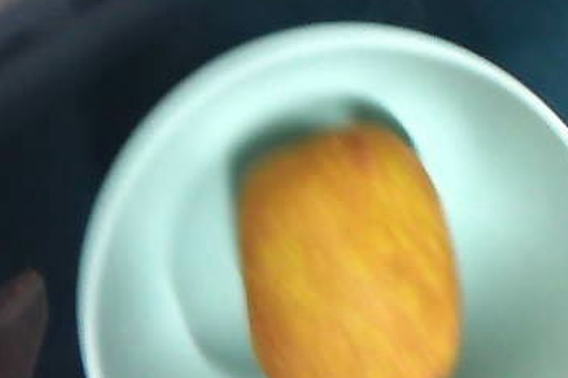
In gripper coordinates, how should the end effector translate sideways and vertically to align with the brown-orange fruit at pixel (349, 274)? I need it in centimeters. 1 to the right and 3 down
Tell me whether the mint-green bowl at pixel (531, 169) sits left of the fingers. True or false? False
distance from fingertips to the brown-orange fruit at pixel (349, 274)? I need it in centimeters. 6
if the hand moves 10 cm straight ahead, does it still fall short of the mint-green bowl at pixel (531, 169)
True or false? False
